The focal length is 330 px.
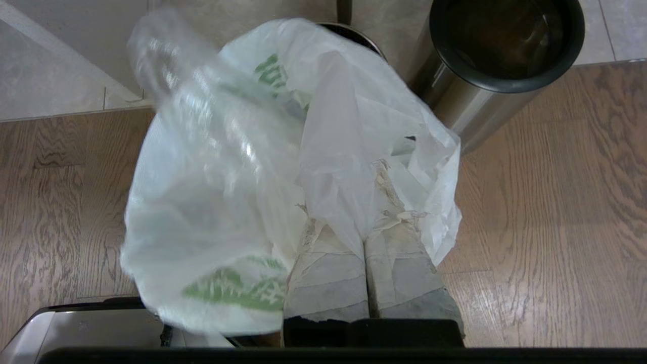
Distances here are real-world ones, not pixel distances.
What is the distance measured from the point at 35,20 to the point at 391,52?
67.5 cm

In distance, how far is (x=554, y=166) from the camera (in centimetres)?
69.6

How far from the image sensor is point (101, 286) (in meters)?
0.721

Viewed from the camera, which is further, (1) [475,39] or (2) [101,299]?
(2) [101,299]

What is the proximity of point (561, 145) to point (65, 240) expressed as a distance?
44.50 inches

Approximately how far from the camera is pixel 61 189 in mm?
766

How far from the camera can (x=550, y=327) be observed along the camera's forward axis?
64.6 cm

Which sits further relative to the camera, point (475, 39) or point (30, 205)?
point (30, 205)

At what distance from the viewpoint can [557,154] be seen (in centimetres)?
70.0

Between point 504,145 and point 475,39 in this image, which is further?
point 504,145

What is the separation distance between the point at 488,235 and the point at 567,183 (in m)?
0.205

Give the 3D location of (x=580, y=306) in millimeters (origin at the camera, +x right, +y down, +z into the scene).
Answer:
(513, 245, 649)

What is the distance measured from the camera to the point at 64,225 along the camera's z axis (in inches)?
29.46

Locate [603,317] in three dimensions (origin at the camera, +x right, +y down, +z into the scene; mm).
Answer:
(554, 263, 643)

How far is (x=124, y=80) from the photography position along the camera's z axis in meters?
0.716

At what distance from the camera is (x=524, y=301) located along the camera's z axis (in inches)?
25.87

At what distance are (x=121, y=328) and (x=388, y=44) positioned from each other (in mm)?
762

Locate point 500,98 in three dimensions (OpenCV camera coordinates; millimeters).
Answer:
(240, -117, 442)

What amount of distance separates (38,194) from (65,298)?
25.6cm

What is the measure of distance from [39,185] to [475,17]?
985 millimetres

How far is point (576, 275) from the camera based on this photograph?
658mm
